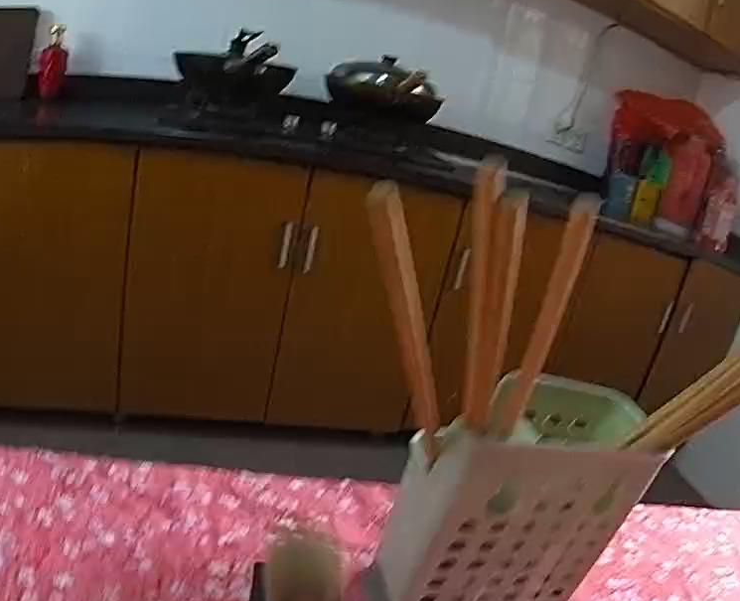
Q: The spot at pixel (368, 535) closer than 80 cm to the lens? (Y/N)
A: Y
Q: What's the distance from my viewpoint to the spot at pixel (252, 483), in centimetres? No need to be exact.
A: Roughly 41 cm from the viewpoint.
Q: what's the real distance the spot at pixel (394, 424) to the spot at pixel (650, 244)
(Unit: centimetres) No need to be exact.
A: Best guess: 92 cm.
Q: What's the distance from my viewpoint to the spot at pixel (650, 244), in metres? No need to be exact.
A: Approximately 1.67 m.
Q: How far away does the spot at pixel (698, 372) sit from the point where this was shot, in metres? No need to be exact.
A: About 1.92 m from the camera.
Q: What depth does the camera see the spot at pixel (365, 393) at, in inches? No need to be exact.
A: Depth: 63 in.
